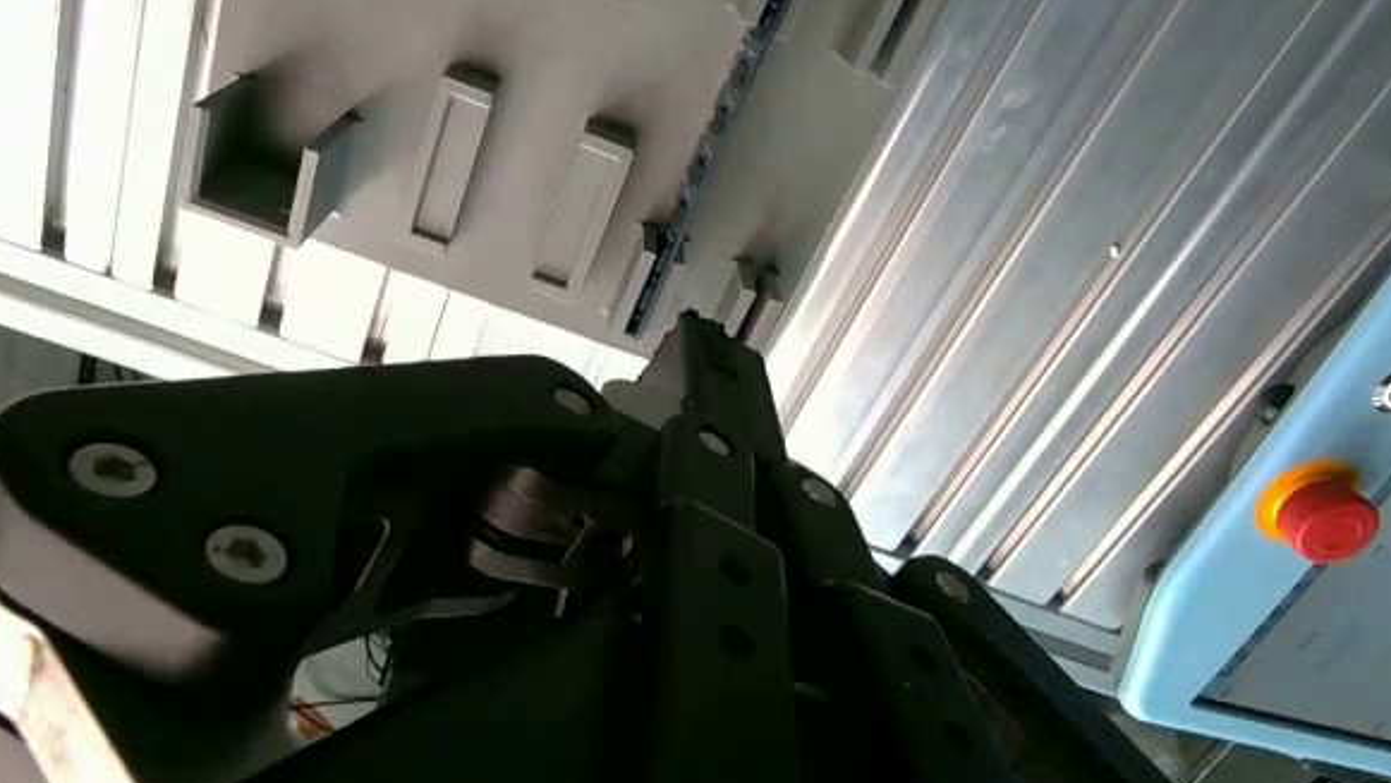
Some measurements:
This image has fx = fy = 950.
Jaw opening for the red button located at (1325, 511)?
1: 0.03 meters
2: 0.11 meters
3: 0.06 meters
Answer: 1
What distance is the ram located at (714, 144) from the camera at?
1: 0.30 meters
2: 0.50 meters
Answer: 1
